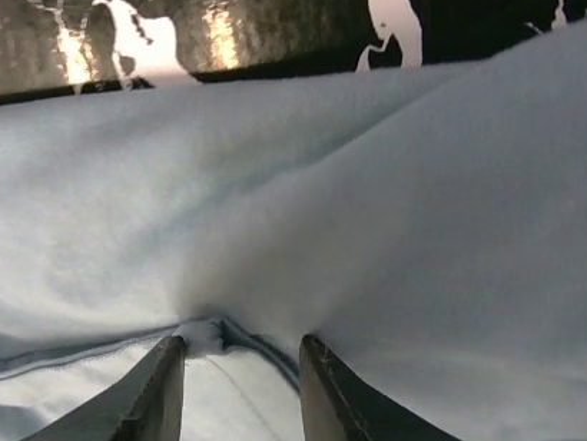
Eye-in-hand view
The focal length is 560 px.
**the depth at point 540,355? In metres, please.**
0.119 metres.

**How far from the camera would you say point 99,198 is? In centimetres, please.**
13.6 centimetres.

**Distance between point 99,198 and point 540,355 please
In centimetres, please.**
10.6 centimetres.

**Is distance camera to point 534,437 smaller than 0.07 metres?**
No.

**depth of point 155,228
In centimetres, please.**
13.5 centimetres.

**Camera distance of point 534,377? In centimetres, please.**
12.6 centimetres.

